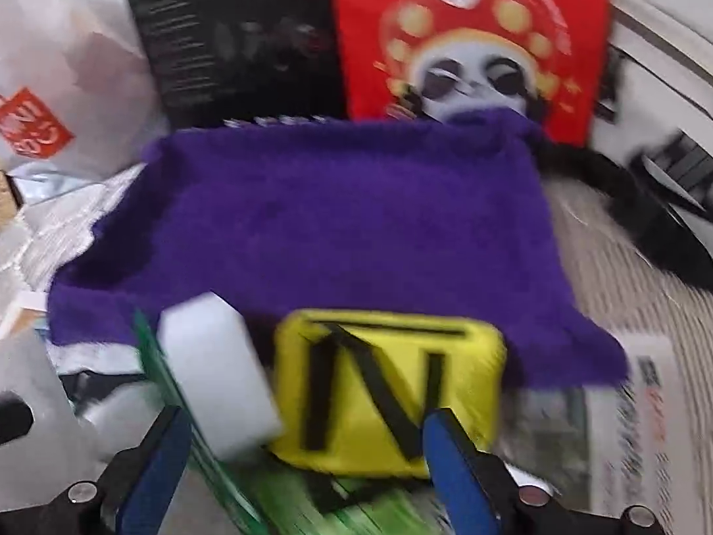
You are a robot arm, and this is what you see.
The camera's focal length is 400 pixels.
Q1. If x increases rightward in the image, is the image x of the yellow pouch minus the image x of the white sponge positive or negative?
A1. positive

Q2. If this image were mirrored top-to-bottom, would the yellow pouch then be to the right or left of the white sponge?
A2. right

